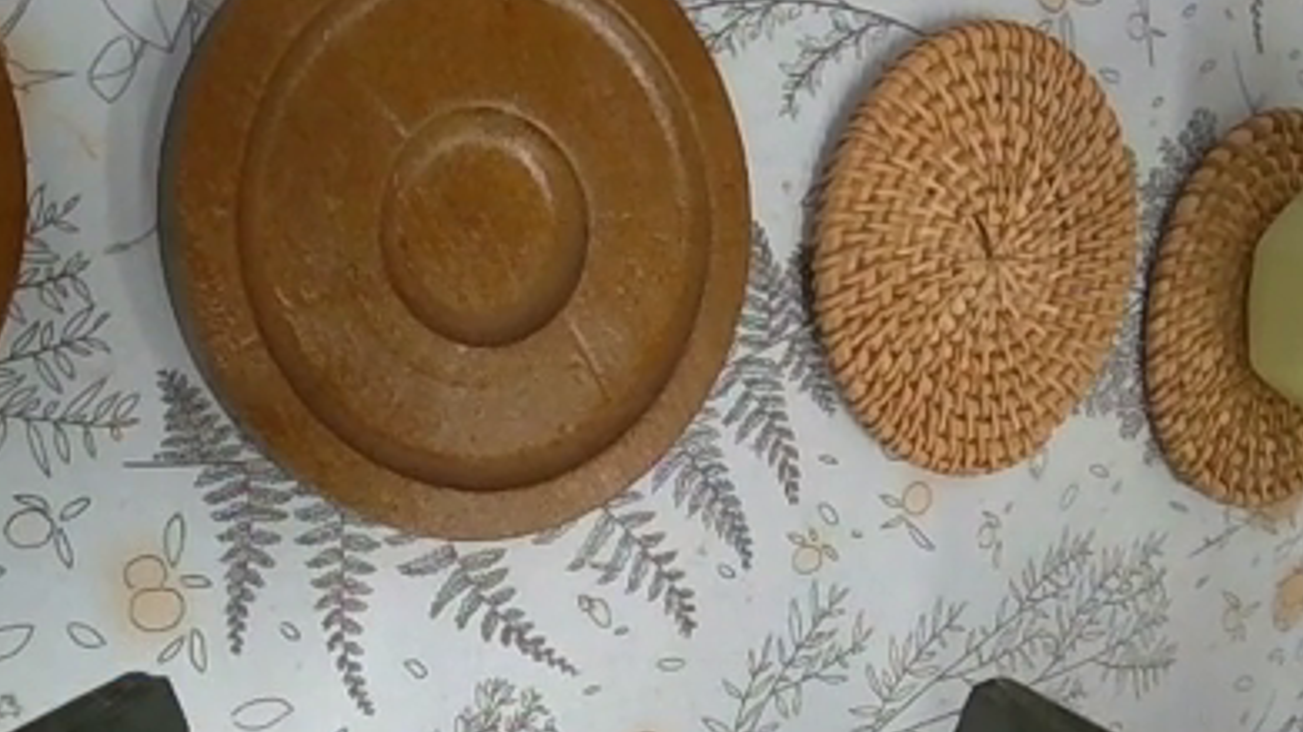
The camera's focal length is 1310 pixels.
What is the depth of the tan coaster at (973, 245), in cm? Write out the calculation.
Real size ≈ 9.8 cm
Edges: (973, 21), (973, 472)
Size in pixels = 472 - 21 = 451 px
Depth = focal length · real size / size in pixels = 1310 · 9.8 / 451 = 28.5 cm
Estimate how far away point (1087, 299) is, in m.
0.308
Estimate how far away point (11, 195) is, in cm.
18.4
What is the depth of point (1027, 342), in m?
0.302
